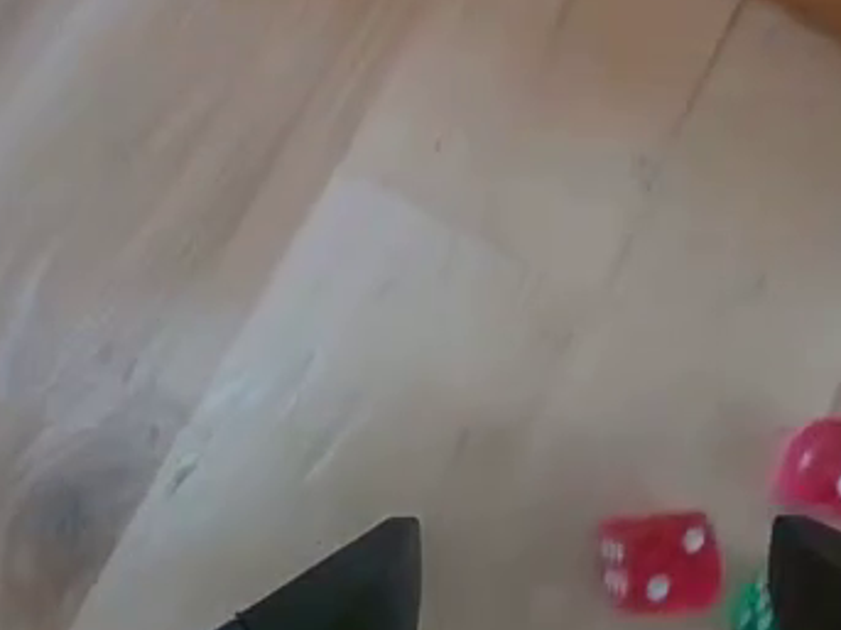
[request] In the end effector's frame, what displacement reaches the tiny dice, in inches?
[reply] right: 0.3 in, down: 0.1 in and forward: 0.0 in
